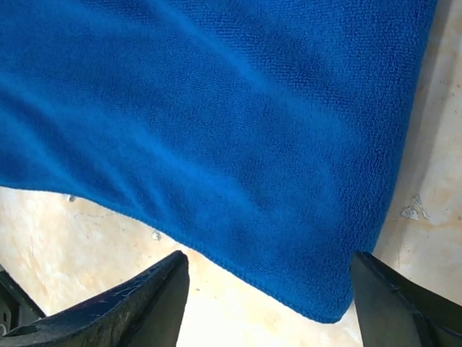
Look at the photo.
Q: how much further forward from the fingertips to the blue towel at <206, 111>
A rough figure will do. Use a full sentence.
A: The forward offset of the blue towel at <206, 111> from the gripper's fingertips along the gripper's axis is 3 in.
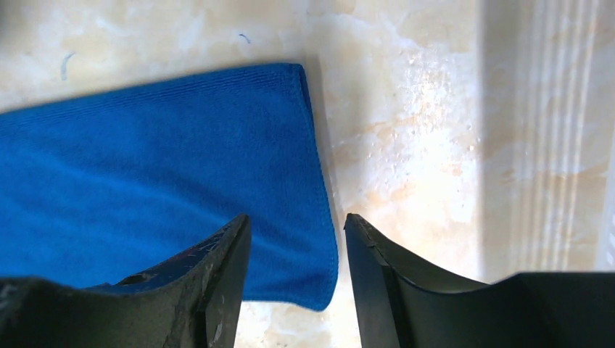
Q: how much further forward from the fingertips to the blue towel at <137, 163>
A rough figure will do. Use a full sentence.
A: The forward offset of the blue towel at <137, 163> from the gripper's fingertips along the gripper's axis is 2 in.
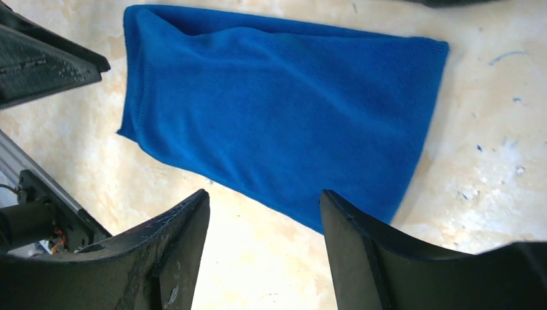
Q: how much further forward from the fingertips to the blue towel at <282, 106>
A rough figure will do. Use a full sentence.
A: The forward offset of the blue towel at <282, 106> from the gripper's fingertips along the gripper's axis is 4 in.
